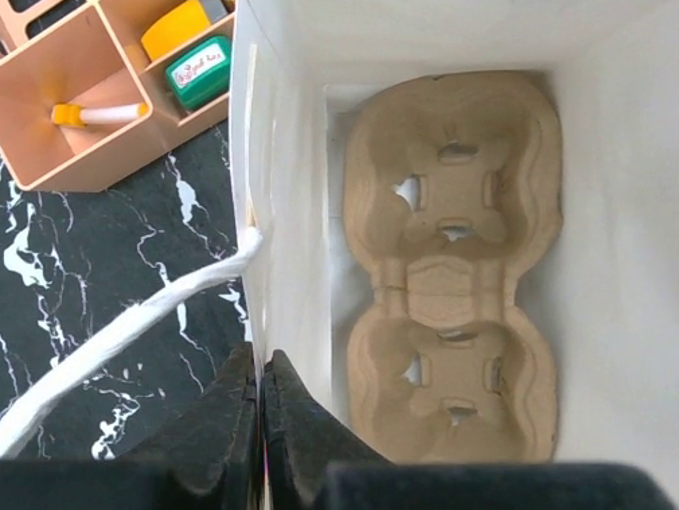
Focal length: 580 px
<question>Between the spot at <73, 310> and the spot at <140, 71>, which is at greater depth?</question>
<answer>the spot at <73, 310></answer>
<question>How far does the spot at <140, 71> sit from the spot at <550, 443>? A rough figure will do. Say it as you would aloud.</question>
<answer>twenty-eight centimetres</answer>
<question>how far is the spot at <113, 419> from the pulp cup carrier located at <451, 269> in real life
A rough figure will do. Say it as you would aloud.</question>
<answer>twenty-six centimetres</answer>
<question>Depth of the spot at <578, 45> from the viewer? A rough figure will do. Say it as you would aloud.</question>
<answer>twenty-five centimetres</answer>
<question>ok so the spot at <550, 443> and the spot at <223, 163>, which one is further away from the camera in this shot</question>
<answer>the spot at <223, 163></answer>
<question>If you measured straight from the spot at <73, 310> to the spot at <460, 436> with a ruler, what would you get? A rough figure will do. Say it as you would aloud.</question>
<answer>twenty-seven centimetres</answer>
